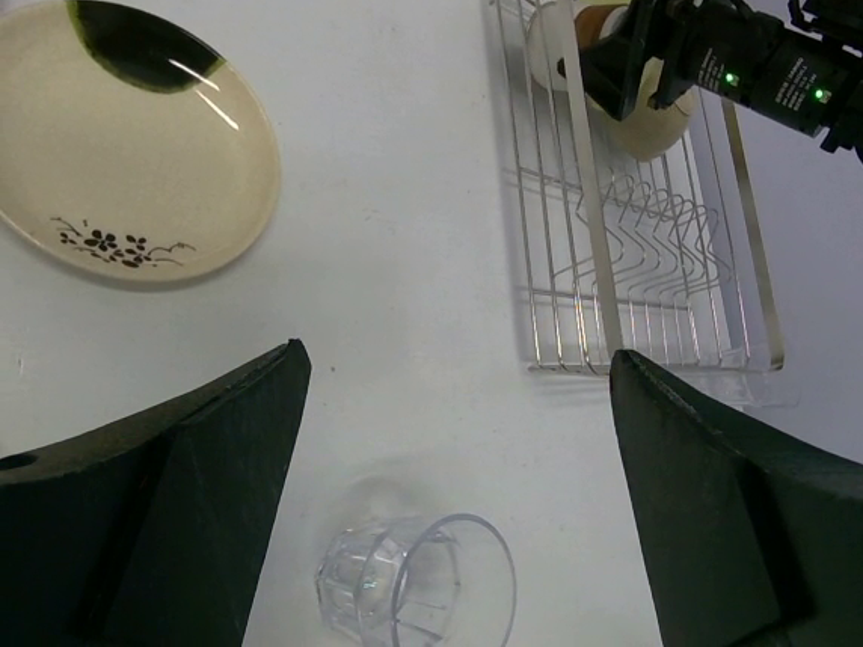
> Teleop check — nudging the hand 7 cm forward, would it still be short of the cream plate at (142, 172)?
Yes.
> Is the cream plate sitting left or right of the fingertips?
Left.
